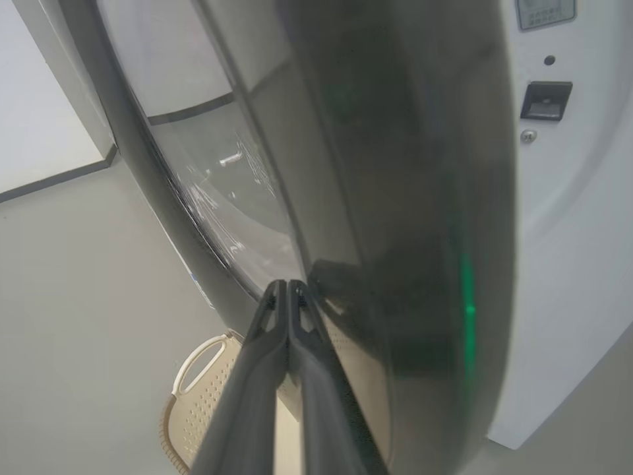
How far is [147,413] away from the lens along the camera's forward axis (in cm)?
60.0

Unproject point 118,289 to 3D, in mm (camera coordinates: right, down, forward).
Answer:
(-600, 155, 904)

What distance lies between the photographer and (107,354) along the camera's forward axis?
2.443 ft

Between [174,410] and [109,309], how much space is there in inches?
28.30

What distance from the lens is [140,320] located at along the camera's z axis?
31.70 inches

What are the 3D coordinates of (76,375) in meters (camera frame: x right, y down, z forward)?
(-0.597, 0.342, 0.709)

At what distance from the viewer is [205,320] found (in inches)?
29.77

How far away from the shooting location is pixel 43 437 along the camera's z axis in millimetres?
601

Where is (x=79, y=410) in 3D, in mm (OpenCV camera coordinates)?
(-540, 393, 640)

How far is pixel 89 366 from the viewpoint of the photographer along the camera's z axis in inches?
28.53

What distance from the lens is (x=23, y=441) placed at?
592 mm

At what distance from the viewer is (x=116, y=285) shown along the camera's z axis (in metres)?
0.916

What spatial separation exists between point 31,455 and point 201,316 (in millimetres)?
460

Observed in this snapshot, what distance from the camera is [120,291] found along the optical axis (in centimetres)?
89.8

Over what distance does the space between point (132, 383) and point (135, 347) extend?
0.107 metres

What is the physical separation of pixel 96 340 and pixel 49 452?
0.908 feet
